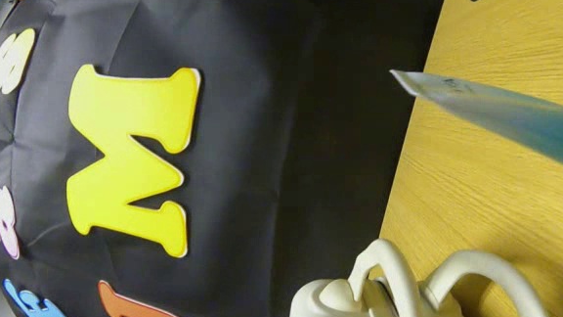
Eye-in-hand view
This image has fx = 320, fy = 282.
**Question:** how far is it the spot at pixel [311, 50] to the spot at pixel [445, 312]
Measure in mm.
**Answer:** 434 millimeters.

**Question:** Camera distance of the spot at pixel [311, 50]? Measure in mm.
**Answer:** 457 millimeters.

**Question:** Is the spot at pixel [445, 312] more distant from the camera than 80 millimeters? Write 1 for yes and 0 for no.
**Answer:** 1

